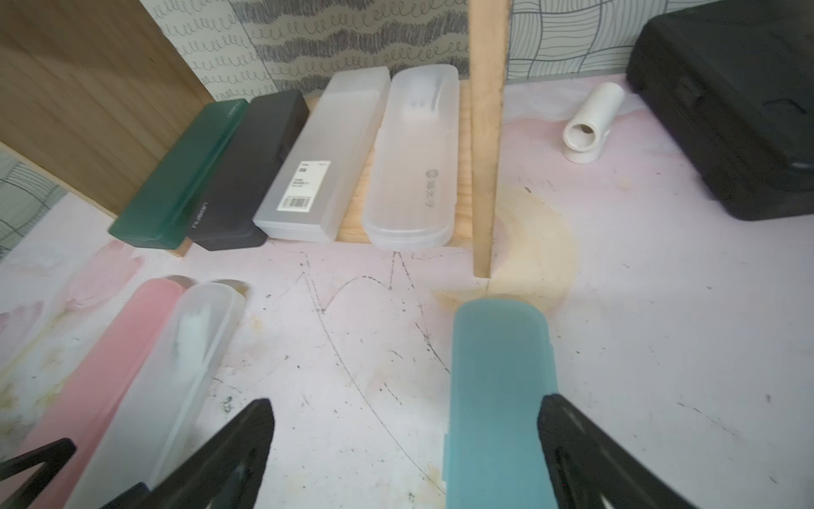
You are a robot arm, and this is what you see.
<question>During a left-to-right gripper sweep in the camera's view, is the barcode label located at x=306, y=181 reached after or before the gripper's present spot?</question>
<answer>before</answer>
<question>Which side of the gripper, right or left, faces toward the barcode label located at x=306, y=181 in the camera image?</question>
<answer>left</answer>
